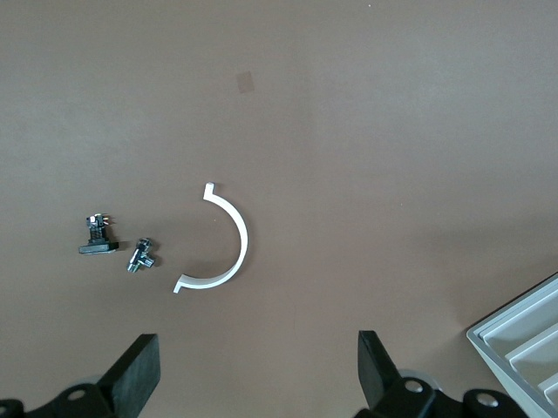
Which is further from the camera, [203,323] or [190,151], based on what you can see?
[203,323]

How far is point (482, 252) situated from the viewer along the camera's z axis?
0.562 m

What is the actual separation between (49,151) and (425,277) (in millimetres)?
660

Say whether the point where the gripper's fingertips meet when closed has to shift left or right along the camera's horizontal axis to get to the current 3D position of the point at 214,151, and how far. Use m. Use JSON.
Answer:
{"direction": "left", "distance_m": 0.097}

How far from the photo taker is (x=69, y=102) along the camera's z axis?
53.2 centimetres

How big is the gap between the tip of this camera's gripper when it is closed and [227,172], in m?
0.410

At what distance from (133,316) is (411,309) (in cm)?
48.9

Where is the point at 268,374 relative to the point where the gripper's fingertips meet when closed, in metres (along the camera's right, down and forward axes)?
(-0.014, 0.234, 0.450)

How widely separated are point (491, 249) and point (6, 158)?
817 mm

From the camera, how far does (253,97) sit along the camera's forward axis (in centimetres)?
52.4

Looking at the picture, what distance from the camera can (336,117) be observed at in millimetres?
527

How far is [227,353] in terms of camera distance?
1.996 feet

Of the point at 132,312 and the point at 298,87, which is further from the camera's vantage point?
the point at 132,312

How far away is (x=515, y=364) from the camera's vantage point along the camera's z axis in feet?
1.620

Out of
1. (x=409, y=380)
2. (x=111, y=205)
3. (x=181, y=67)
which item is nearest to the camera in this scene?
(x=409, y=380)

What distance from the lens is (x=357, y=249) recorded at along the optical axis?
56.6 cm

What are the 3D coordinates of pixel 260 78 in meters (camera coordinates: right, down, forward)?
(-0.033, -0.207, 0.519)

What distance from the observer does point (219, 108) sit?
1.733 feet

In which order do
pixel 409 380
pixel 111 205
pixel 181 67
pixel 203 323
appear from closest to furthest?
pixel 409 380 → pixel 181 67 → pixel 111 205 → pixel 203 323

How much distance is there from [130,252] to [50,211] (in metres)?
0.150

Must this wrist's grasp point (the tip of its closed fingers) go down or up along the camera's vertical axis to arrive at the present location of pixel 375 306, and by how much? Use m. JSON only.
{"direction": "down", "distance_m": 0.101}

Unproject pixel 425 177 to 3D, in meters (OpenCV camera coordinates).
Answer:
(0.230, -0.057, 0.541)

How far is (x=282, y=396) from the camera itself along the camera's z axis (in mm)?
622

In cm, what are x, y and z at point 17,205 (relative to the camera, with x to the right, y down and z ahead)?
(-44.7, -1.2, 56.5)

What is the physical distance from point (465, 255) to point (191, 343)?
500 mm

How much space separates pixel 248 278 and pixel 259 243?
0.065m
